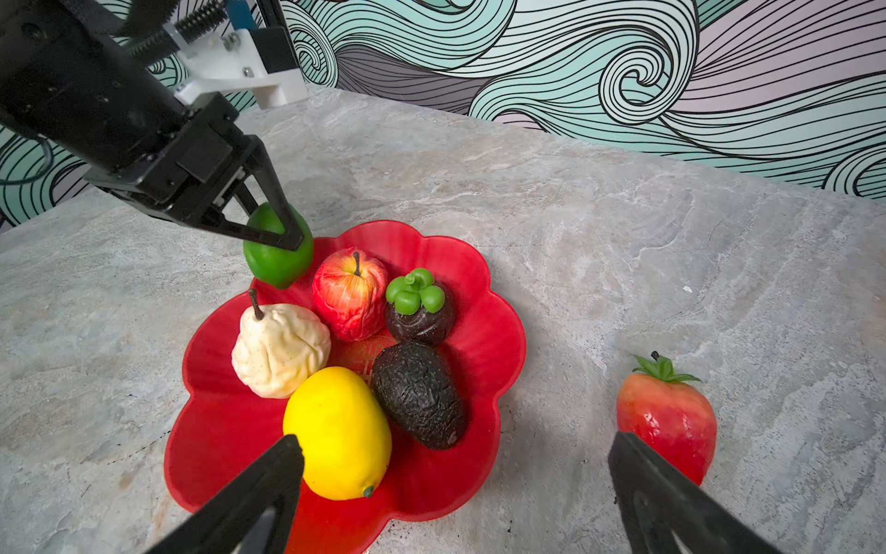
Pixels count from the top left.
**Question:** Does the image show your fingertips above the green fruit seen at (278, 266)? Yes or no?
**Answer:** No

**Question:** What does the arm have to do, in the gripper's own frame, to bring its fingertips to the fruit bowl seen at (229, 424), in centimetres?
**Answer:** Left by 15.9cm, then down by 10.2cm, then forward by 9.2cm

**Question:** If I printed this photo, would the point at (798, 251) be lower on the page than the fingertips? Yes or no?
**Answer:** No

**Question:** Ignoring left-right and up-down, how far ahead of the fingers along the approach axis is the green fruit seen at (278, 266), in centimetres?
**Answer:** 16.7cm

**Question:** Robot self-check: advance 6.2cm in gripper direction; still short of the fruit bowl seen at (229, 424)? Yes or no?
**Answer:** Yes

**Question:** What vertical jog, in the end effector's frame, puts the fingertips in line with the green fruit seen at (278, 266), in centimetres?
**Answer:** Down by 2.2cm

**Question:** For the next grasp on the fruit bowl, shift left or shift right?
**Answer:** Left

